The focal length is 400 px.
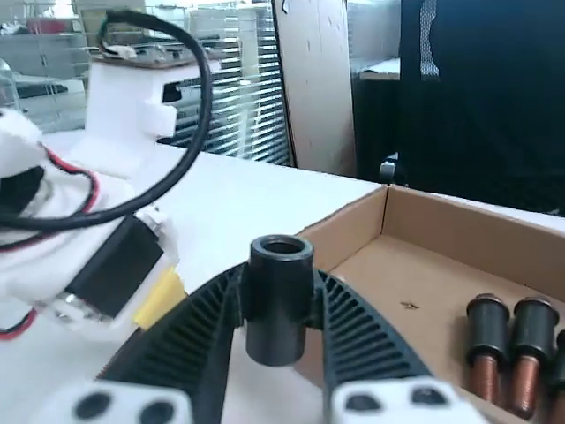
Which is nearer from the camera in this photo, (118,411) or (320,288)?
(118,411)

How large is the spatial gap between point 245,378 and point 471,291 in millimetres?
183

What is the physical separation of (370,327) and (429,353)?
173mm

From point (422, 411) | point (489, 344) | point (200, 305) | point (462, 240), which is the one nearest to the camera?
point (422, 411)

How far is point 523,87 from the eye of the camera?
0.591m

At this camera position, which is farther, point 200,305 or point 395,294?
point 395,294

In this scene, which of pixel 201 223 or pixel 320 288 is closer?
pixel 320 288

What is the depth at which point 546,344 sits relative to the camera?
23.1cm

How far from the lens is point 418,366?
0.086 m

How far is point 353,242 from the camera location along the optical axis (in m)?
0.349

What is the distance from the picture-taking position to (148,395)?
2.92 inches

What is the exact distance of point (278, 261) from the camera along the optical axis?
0.388 ft

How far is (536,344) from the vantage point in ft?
0.756

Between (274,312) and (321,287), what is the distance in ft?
0.055

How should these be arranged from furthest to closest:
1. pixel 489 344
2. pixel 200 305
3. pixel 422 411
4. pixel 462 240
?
pixel 462 240
pixel 489 344
pixel 200 305
pixel 422 411

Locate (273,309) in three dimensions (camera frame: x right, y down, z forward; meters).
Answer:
(-0.005, 0.030, 0.123)

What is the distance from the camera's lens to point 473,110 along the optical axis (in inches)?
25.63

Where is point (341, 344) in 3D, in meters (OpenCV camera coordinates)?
(0.012, 0.031, 0.093)

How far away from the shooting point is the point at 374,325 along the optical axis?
9.9 cm

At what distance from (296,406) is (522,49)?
0.586 meters

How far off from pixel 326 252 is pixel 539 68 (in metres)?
0.472

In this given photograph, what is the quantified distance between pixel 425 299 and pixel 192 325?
233mm

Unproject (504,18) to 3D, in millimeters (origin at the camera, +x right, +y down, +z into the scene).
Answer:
(303, -273, 563)
